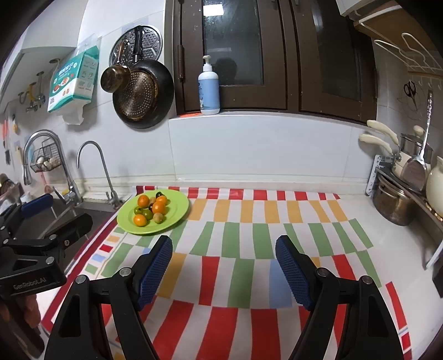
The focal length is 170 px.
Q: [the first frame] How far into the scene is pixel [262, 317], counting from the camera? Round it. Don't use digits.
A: twenty-one centimetres
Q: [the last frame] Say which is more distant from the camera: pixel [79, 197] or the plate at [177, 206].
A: pixel [79, 197]
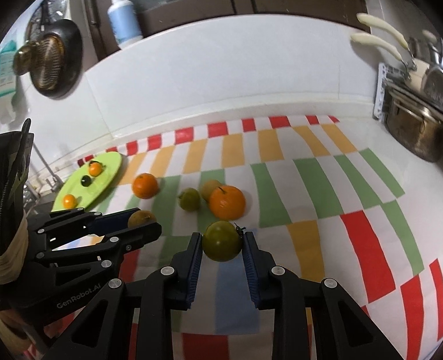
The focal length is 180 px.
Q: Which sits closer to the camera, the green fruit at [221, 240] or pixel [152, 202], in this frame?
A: the green fruit at [221, 240]
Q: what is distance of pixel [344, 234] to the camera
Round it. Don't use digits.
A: sixteen centimetres
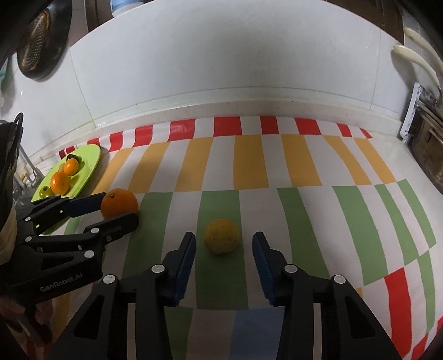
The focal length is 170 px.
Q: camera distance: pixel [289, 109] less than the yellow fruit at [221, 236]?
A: no
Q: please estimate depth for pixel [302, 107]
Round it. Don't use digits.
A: twenty-four centimetres
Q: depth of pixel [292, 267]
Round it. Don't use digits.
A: seven centimetres
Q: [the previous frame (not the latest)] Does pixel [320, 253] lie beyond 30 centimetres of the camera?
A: no
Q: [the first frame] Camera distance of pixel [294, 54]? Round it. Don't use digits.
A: thirty-eight centimetres
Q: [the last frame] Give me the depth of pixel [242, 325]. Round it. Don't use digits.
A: nine centimetres
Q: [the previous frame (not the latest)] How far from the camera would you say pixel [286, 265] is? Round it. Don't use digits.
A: fifteen centimetres
